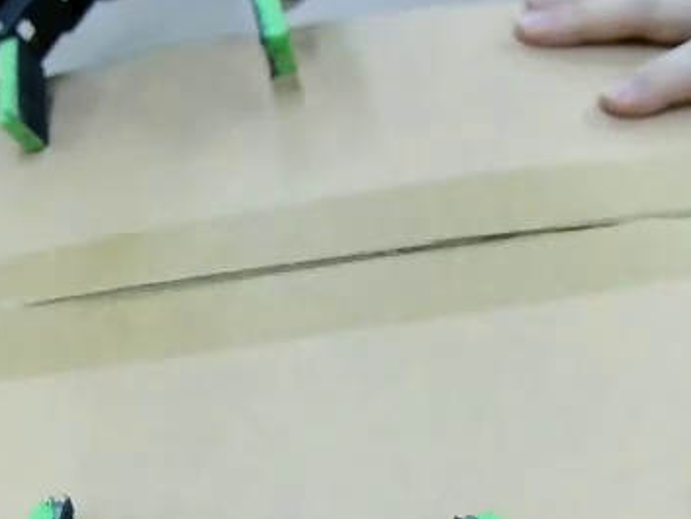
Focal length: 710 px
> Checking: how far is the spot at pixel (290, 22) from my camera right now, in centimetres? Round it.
48 centimetres
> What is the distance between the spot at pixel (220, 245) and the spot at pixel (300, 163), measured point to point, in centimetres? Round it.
4 centimetres
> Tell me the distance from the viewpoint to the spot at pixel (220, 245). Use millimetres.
198 millimetres
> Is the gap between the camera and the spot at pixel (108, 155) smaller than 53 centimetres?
Yes
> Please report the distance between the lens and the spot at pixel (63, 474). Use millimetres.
154 millimetres
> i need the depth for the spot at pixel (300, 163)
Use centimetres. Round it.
22 centimetres
